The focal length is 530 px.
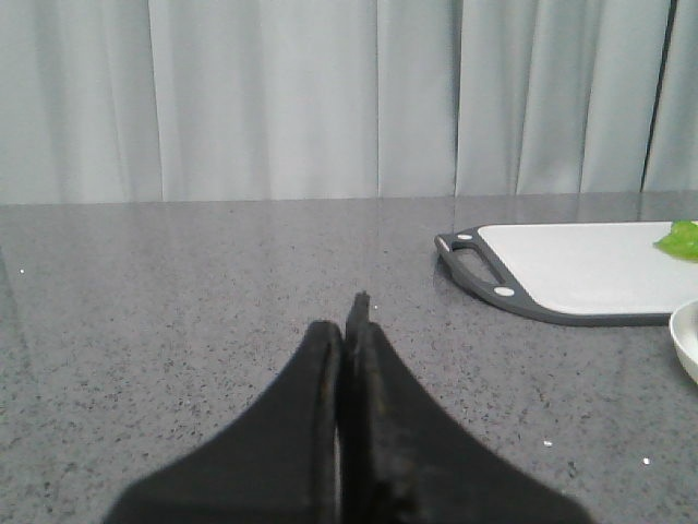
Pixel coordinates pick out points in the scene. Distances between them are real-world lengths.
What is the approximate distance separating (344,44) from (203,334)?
1.593 feet

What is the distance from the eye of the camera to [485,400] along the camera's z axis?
30.1 cm

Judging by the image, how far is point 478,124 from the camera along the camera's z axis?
76.7 centimetres

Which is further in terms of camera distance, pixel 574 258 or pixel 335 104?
pixel 335 104

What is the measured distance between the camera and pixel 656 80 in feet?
2.496

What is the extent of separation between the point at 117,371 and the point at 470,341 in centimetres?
23.0

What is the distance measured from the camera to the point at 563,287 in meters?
0.438

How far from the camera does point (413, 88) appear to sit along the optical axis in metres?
0.749

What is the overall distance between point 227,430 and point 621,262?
49.8 cm

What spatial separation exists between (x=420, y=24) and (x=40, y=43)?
1.644ft

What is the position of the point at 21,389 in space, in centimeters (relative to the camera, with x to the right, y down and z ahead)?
(-19.5, 9.0, 32.0)

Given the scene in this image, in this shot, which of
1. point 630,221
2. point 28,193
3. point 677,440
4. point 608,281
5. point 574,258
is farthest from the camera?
point 28,193

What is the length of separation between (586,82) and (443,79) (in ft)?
0.688

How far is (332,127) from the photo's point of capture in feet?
2.491

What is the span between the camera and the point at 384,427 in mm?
77

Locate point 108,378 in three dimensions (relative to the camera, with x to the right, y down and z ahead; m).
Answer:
(-0.148, 0.086, 0.330)

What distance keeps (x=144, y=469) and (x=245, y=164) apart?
22.15 inches

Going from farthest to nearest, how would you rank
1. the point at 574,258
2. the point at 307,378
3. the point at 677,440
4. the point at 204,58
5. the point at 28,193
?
the point at 28,193 → the point at 204,58 → the point at 574,258 → the point at 677,440 → the point at 307,378

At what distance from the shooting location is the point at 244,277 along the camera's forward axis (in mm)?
488

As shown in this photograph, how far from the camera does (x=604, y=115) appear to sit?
77.2cm

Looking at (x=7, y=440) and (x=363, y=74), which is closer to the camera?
(x=7, y=440)

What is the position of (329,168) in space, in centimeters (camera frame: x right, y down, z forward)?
(-2.9, -10.1, 77.9)

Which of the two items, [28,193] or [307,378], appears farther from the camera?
[28,193]
